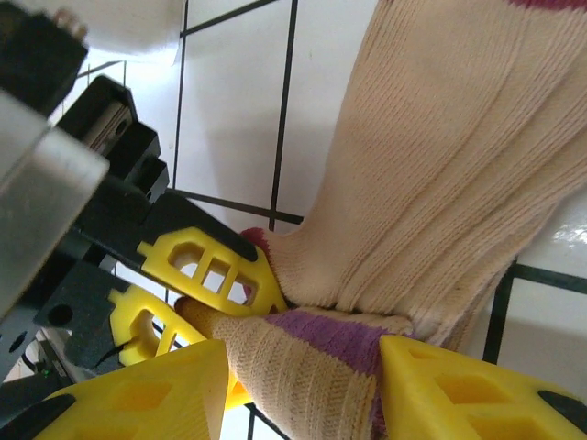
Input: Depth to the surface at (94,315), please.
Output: Approx. 10 centimeters.
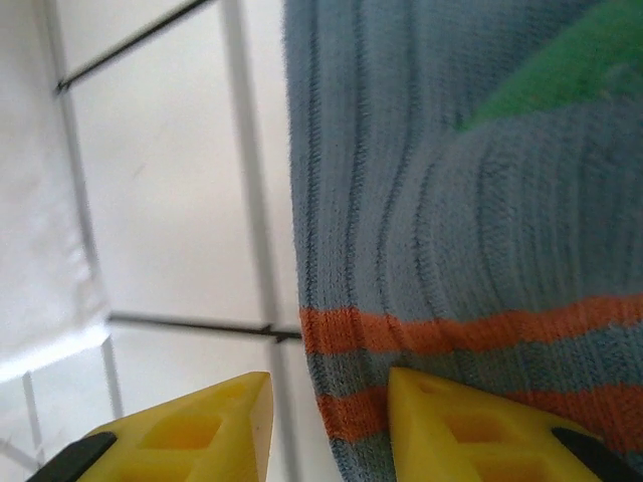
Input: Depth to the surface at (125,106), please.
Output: Approx. 14 centimeters.
